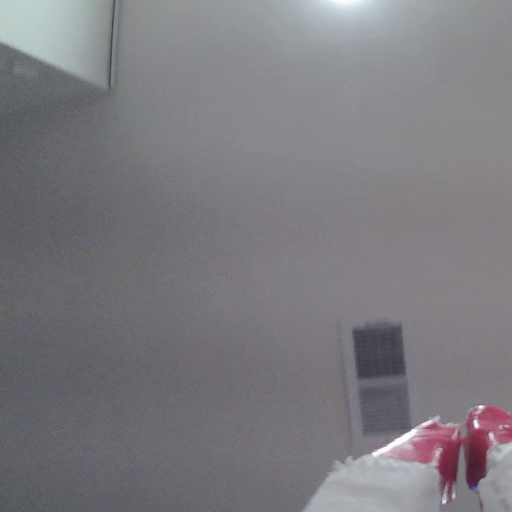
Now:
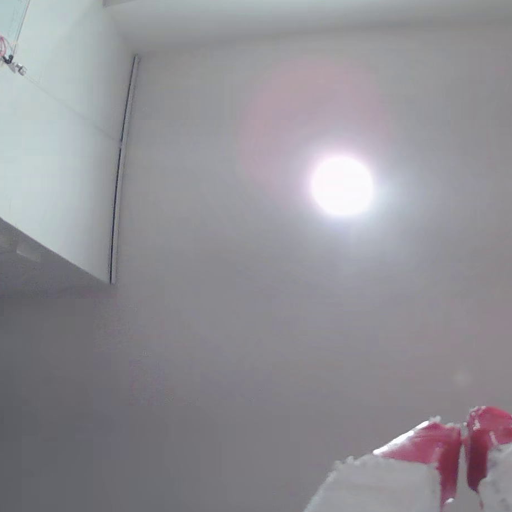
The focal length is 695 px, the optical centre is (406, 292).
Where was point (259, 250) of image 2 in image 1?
[260, 42]
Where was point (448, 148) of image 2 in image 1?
out of view
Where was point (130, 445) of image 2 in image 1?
[130, 247]
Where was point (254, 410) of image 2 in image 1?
[255, 200]
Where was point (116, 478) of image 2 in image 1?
[116, 284]
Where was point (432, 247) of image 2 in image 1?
[437, 34]
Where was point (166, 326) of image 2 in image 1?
[166, 123]
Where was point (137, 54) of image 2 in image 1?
out of view
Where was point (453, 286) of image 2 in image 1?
[458, 73]
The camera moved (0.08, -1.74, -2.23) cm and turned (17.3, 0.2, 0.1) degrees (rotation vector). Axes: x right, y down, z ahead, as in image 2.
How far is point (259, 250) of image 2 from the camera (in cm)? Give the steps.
Match in image 1: (260, 42)
Lens distortion: too large to triangulate
Estimated depth ≈ 161.6 cm
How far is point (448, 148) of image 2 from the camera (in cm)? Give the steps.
Match in image 1: out of view, so can't triangulate
Estimated depth ≈ 162.6 cm
